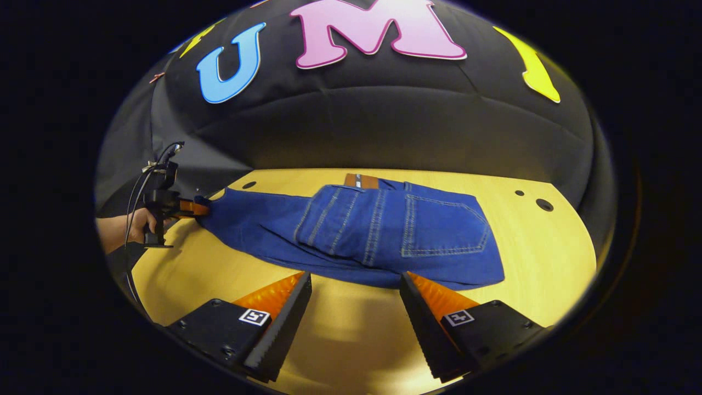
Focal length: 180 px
> Could you work out the distance between the surface at 259,161 and the surface at 500,214? Answer in inches.
28.6 inches.
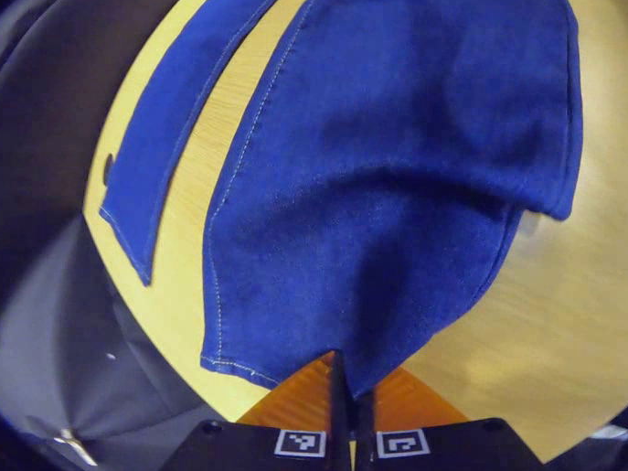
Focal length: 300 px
> Could you work out the distance between the surface at 455,369 and the surface at 553,119? Answer in inches.
5.3 inches.
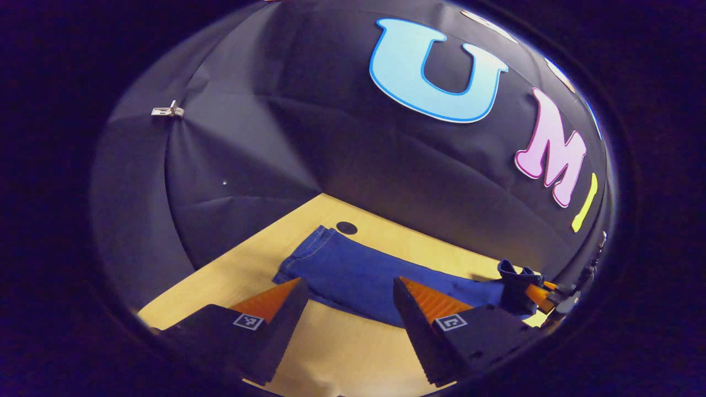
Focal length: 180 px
> Could you work out the distance between the surface at 275,256 and the cuffs located at 309,243? Answer in inches.
3.1 inches.
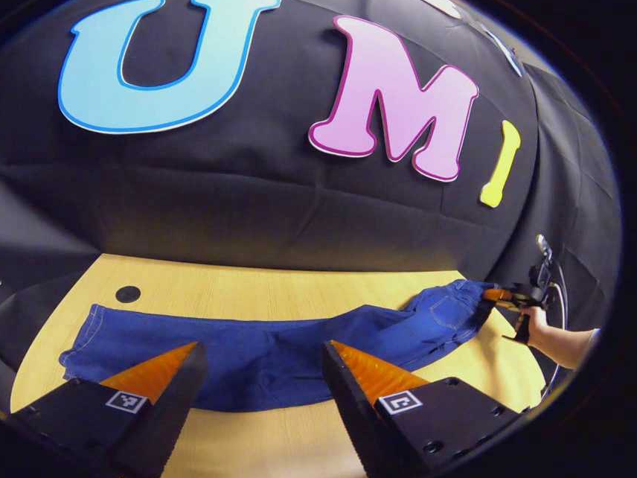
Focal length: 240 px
> Could you work out the distance between the surface at 369,380 and the surface at 156,129? Answer in inches.
14.8 inches.
